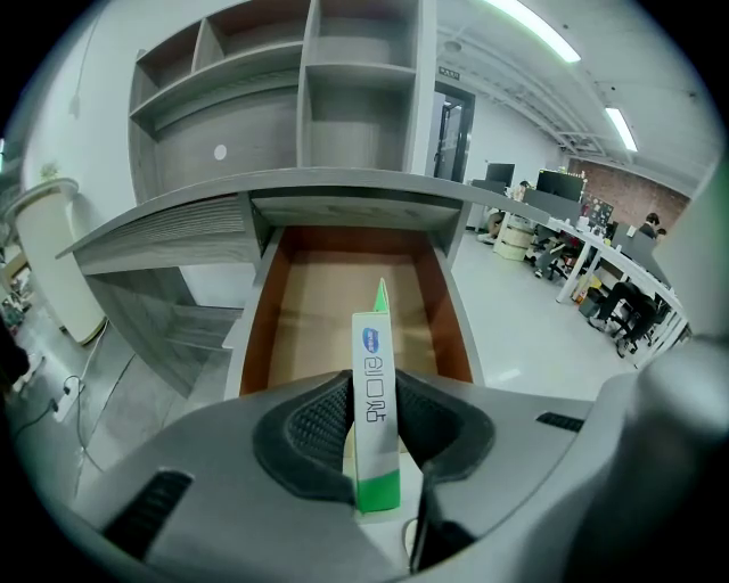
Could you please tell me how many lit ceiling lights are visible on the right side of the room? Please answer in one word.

Two

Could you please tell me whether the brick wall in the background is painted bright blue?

No, the brick wall is a reddish-brown colour.

Judging by depth only, is the slim white-and-green cardboard box at pixel (376,370) nearer to the viewer than the open brown wooden drawer at pixel (259,334)? (yes/no)

yes

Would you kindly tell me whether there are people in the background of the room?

Yes, there are people at the desks in the background.

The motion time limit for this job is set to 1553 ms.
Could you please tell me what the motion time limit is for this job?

1553 ms

